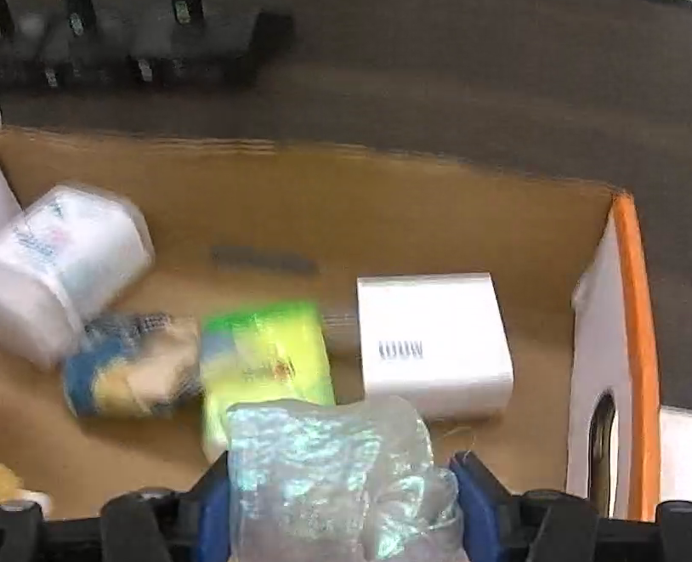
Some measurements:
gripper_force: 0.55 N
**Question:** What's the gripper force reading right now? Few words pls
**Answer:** 0.55 N

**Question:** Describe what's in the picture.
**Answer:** A gripper holds a shiny, translucent crumpled item over an open box containing a white block, a green and yellow packet and a few other blurry items.

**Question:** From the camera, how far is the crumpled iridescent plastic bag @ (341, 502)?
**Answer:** Roughly 118 mm.

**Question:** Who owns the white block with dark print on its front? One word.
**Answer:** Unknown

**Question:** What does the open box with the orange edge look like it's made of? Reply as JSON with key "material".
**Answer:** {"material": "cardboard"}

